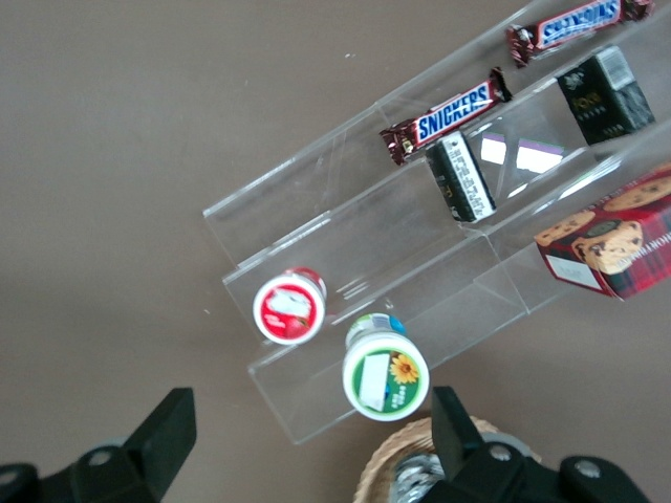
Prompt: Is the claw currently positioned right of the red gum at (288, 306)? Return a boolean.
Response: true

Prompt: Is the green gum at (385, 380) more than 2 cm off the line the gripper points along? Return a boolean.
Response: true

